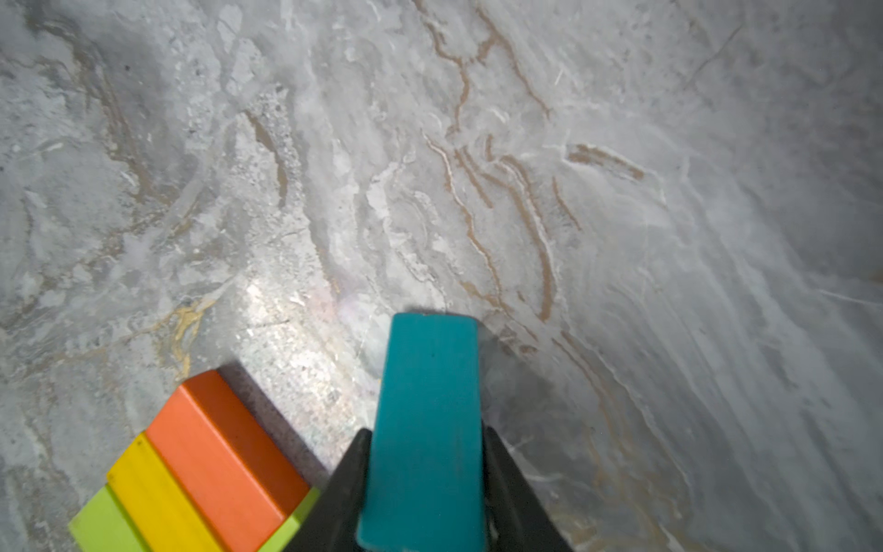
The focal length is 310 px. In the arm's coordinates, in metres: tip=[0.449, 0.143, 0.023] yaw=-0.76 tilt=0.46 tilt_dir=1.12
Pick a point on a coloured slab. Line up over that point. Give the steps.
Coloured slab: pixel (424, 491)
Going straight down, the gripper lands at: (430, 446)
Gap right in the picture ≈ 0.002 m
Gap up in the picture ≈ 0.002 m
Picture right, in the arm's axes = (cos(yaw), sin(yaw)) = (cos(-0.76), sin(-0.76)) = (0.725, -0.689)
Picture up, in the arm's axes = (-sin(yaw), cos(yaw)) = (0.689, 0.725)
Move = gap right * picture right + gap up * picture up = 0.002 * (0.725, -0.689) + 0.002 * (0.689, 0.725) = (0.003, 0.000) m
Goal = tip + move = (0.449, 0.143) + (0.003, 0.000) = (0.452, 0.143) m
Distance to move = sqrt(0.003^2 + 0.000^2) = 0.003 m
Lined up before the move (within 0.02 m)? 0.003 < 0.02, so yes
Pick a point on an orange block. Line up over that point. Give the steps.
Orange block: pixel (246, 489)
Going straight down, the gripper lands at: (430, 446)
Gap right in the picture ≈ -0.065 m
Gap up in the picture ≈ -0.022 m
Picture right, in the arm's axes = (cos(yaw), sin(yaw)) = (cos(-0.76), sin(-0.76)) = (0.725, -0.689)
Picture up, in the arm's axes = (-sin(yaw), cos(yaw)) = (0.689, 0.725)
Move = gap right * picture right + gap up * picture up = -0.065 * (0.725, -0.689) + (-0.022) * (0.689, 0.725) = (-0.062, 0.029) m
Goal = tip + move = (0.449, 0.143) + (-0.062, 0.029) = (0.387, 0.172) m
Distance to move = sqrt((-0.062)^2 + 0.029^2) = 0.068 m
Lined up before the move (within 0.02 m)? 0.068 >= 0.02, so no
